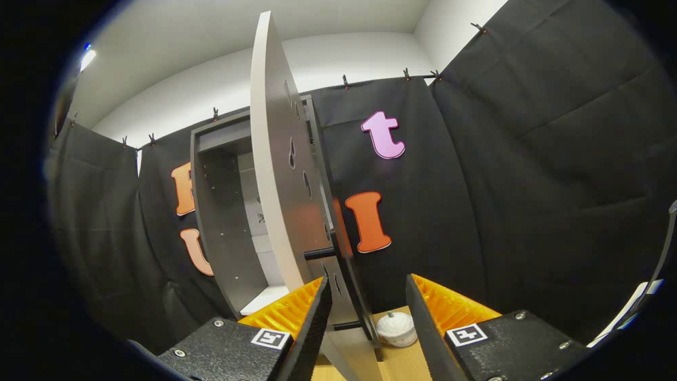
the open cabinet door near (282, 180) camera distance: 18.3 centimeters
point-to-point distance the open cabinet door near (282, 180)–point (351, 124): 88.9 centimeters
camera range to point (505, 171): 74.3 centimeters
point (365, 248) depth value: 91.9 centimeters
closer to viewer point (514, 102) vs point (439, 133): Point (514, 102)
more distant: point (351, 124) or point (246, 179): Point (351, 124)
